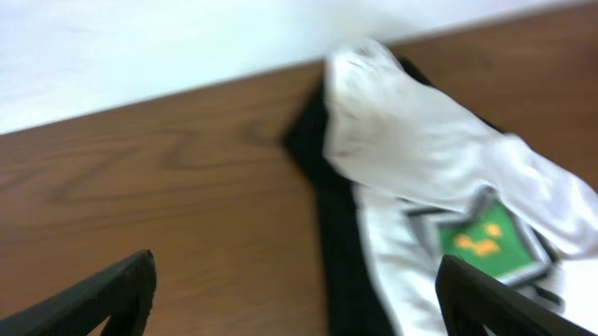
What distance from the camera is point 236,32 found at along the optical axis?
308mm

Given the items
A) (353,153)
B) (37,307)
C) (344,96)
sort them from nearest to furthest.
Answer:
1. (37,307)
2. (353,153)
3. (344,96)

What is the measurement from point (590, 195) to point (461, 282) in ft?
0.81

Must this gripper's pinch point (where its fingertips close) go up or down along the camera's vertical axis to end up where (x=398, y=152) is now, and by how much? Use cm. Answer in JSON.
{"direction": "up", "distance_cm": 4.7}

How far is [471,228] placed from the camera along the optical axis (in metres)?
0.23

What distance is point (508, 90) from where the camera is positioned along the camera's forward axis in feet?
1.00

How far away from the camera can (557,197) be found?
237 mm

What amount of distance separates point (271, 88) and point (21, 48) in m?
0.24

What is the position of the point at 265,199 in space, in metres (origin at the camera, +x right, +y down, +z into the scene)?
(-0.030, 0.032, 0.297)

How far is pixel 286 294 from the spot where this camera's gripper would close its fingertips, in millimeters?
184

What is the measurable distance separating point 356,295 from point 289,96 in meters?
0.21

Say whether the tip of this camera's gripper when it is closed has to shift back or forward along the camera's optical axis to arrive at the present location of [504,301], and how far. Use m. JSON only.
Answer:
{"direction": "back", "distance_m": 0.028}

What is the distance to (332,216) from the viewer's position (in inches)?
10.65

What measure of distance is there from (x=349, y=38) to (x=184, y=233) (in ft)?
0.90

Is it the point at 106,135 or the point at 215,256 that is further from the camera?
the point at 106,135

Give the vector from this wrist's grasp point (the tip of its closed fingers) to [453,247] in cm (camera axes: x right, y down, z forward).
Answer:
(11.7, 2.6, 13.0)

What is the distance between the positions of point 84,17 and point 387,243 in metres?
0.32

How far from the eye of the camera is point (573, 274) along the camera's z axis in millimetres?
214

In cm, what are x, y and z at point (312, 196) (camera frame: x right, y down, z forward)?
(1.6, 2.9, 29.1)

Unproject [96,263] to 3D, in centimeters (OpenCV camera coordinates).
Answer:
(-19.7, 9.6, 29.6)

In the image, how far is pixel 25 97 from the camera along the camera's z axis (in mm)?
332

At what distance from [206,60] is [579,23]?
1.323 feet

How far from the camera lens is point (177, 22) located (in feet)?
0.94

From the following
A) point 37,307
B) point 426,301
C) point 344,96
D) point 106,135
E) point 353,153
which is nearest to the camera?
point 37,307

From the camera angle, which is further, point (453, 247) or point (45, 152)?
point (45, 152)

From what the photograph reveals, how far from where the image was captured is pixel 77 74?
0.32 m

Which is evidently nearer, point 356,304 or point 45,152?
point 356,304
